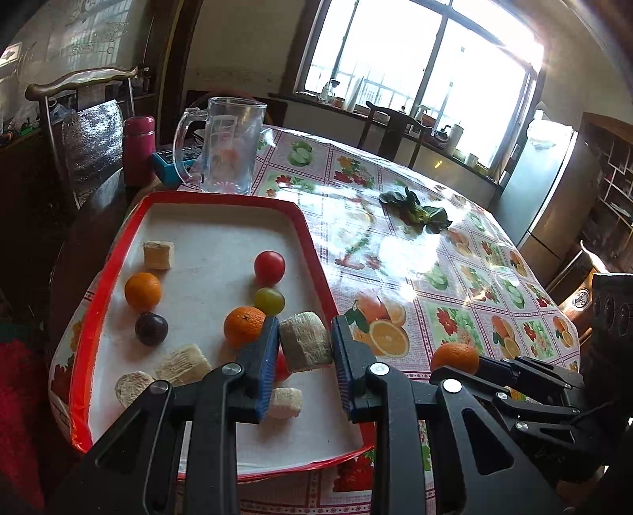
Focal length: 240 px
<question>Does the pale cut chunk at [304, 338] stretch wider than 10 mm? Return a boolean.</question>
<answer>true</answer>
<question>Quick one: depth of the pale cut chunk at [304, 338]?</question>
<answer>about 10.9 cm</answer>
